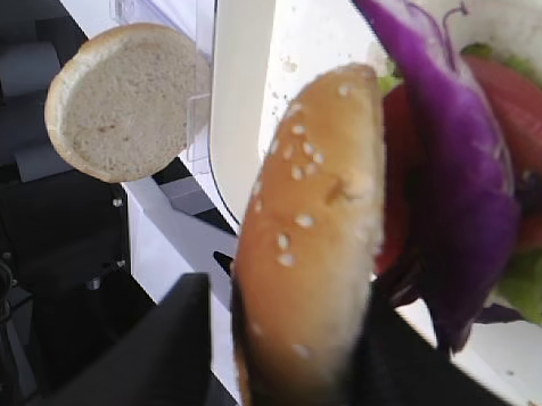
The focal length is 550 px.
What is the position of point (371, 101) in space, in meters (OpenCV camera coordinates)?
(0.018, -0.018, 0.097)

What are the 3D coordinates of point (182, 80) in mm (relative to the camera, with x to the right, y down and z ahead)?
(-46, -64, 287)

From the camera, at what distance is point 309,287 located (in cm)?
8.7

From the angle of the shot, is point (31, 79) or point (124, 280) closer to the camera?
point (124, 280)

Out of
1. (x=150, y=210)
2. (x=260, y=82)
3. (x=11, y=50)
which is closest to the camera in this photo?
(x=260, y=82)

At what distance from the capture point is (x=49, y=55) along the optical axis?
3.356 m

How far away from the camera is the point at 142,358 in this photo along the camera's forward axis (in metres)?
0.084

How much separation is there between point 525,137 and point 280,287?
64 millimetres

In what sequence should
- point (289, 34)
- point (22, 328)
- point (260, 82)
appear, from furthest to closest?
point (22, 328)
point (260, 82)
point (289, 34)

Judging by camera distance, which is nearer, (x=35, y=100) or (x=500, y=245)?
(x=500, y=245)

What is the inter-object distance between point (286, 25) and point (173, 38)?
0.218 ft

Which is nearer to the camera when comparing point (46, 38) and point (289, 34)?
point (289, 34)

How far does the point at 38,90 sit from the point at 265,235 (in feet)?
12.002

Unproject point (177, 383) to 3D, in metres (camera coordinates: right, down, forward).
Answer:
(-0.014, 0.028, 0.088)

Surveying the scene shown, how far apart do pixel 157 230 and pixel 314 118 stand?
350 mm

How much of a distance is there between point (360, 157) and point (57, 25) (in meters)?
3.667

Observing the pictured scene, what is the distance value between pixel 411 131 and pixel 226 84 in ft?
0.461

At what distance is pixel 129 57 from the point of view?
26.1cm

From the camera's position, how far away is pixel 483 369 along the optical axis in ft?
0.639

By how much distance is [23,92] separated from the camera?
3.356m

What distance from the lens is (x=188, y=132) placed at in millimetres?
279

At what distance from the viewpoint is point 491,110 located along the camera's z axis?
0.361 feet

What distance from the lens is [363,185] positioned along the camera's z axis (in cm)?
8.8
